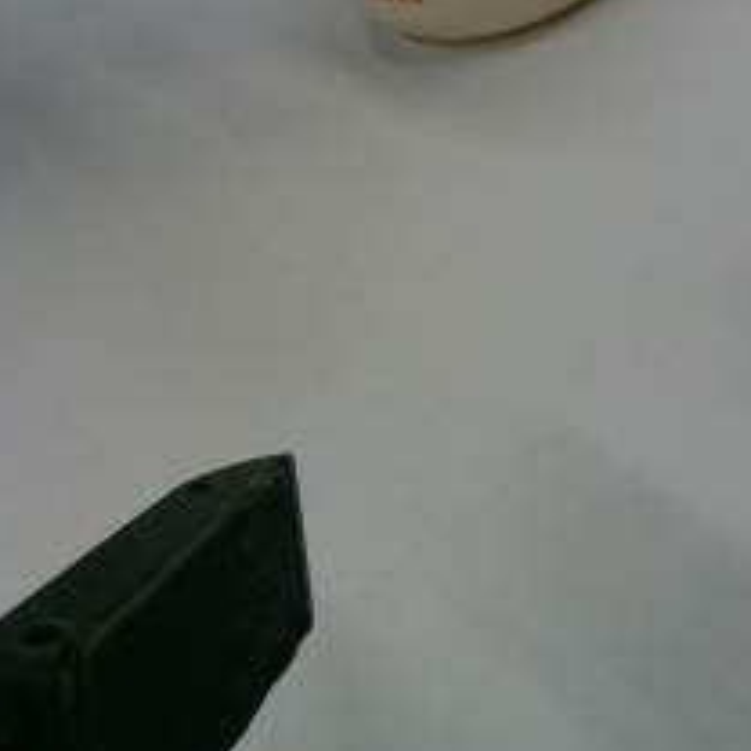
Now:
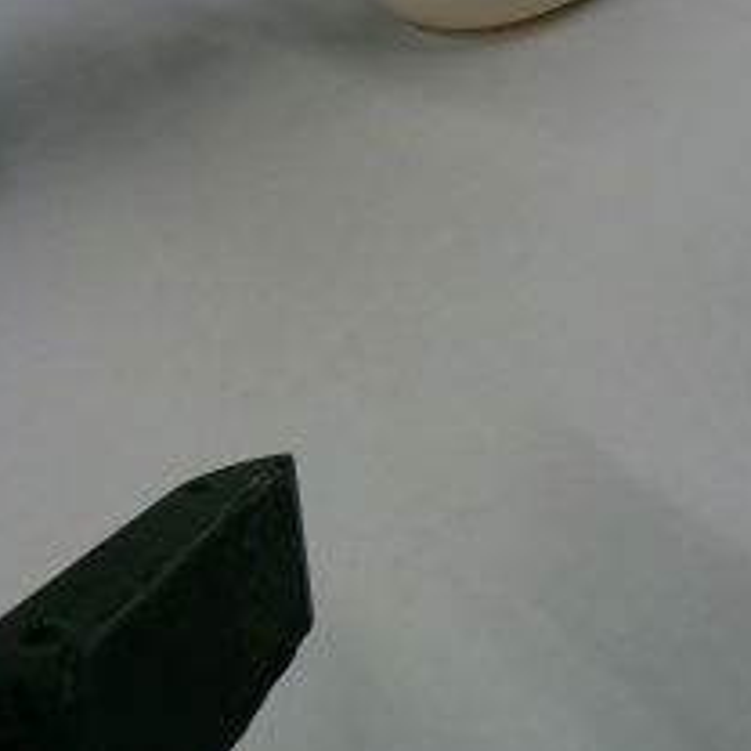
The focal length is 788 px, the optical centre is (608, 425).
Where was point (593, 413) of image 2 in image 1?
[585, 419]
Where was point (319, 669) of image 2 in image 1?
[311, 676]
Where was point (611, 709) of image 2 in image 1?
[604, 714]
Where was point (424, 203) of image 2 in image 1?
[415, 211]
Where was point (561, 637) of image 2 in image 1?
[553, 642]
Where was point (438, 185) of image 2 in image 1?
[429, 193]
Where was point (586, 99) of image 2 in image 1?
[577, 108]
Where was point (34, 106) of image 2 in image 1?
[22, 113]
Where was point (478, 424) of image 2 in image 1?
[470, 430]
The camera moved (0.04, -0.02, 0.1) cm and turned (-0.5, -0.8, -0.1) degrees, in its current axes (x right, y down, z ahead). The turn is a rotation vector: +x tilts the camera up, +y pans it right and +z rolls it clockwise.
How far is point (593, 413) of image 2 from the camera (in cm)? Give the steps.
Same point in image 1: (585, 419)
Lens distortion: small
With the camera's turn undone = (585, 419) rotated by (0.5, 0.8, 0.1) degrees = (596, 412)
Parallax in x = 596 − 593 = 3 px, too small to triangulate
Depth by eye ≈ 15.5 cm
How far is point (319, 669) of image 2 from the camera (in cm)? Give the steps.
Same point in image 1: (311, 676)
Lens distortion: small
With the camera's turn undone = (311, 676) rotated by (0.5, 0.8, 0.1) degrees = (324, 667)
Parallax in x = 324 − 319 = 5 px, too small to triangulate
Depth by eye ≈ 13.8 cm
